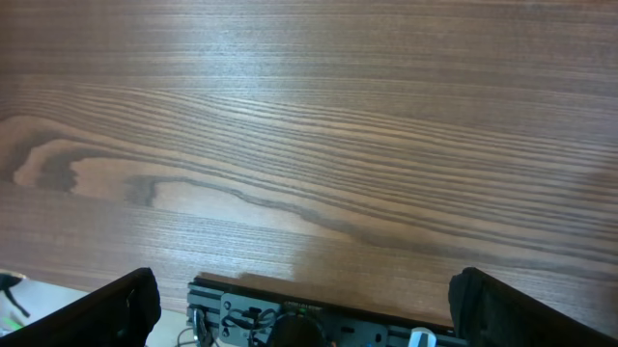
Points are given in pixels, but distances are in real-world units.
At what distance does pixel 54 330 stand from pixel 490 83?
368 mm

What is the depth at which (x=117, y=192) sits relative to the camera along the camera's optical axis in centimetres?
41.6

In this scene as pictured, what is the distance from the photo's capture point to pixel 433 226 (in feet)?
1.14

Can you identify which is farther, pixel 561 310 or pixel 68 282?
pixel 68 282

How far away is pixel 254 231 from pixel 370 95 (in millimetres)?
211

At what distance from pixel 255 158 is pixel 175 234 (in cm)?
15.2

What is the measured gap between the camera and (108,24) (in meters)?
0.39

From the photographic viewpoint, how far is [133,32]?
1.247 ft

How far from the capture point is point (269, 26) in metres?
0.35

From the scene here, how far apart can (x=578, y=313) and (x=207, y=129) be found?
461 millimetres

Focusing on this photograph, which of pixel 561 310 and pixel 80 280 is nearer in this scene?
pixel 561 310

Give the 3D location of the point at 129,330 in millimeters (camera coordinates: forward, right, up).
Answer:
(83, -48, -42)

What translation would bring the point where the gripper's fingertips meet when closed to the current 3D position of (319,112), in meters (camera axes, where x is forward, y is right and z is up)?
(0.257, 0.011, 0.103)

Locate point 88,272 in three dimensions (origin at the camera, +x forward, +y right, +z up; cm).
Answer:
(44.3, -31.7, -14.0)

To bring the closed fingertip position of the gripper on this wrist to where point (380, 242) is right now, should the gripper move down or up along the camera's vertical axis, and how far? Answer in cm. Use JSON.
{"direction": "down", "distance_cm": 4.4}

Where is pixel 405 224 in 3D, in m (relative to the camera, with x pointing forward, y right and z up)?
(0.352, 0.106, -0.056)

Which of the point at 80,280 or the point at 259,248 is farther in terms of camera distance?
the point at 80,280

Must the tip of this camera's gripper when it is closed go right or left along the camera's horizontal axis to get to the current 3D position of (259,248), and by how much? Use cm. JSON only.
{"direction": "left", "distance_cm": 6.2}

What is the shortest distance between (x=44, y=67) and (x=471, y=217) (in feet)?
1.84

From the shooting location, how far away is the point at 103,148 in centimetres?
41.0

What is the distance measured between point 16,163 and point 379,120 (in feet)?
1.65

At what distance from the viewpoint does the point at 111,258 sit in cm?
43.3

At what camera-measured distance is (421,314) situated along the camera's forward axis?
36.2 centimetres

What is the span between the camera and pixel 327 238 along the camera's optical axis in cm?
37.0

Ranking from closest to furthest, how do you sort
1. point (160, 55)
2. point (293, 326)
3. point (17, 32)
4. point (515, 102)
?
1. point (515, 102)
2. point (293, 326)
3. point (160, 55)
4. point (17, 32)

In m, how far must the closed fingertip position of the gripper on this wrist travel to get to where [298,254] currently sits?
0.29

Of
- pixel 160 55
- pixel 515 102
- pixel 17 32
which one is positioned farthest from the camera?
pixel 17 32
